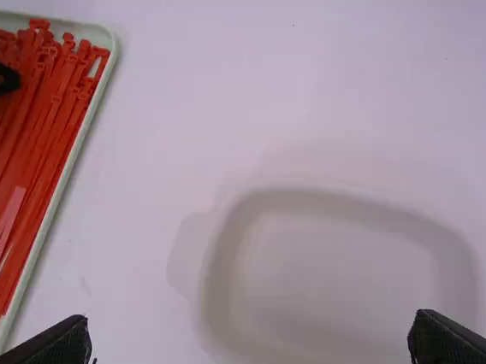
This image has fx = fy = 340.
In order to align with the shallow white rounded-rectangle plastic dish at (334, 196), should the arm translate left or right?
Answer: Right, I think.
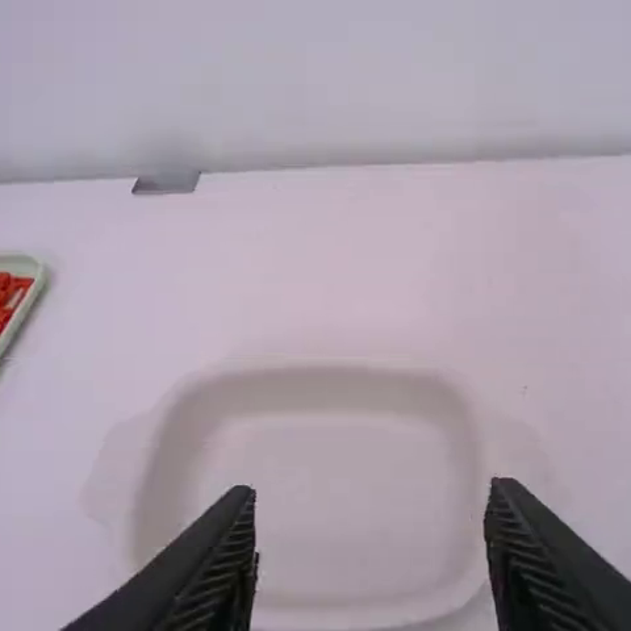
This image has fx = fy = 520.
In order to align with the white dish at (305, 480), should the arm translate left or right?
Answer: Left, I think.
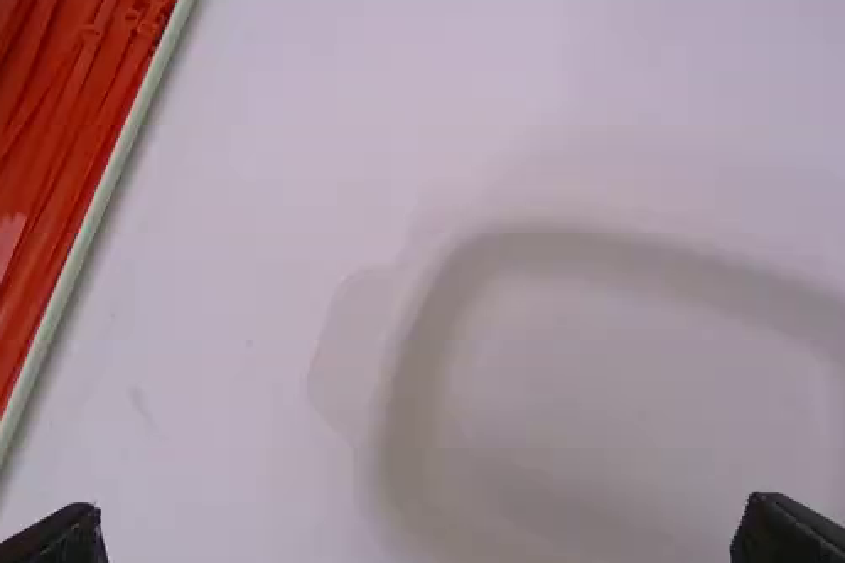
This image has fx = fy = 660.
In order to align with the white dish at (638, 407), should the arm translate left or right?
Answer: Right, I think.
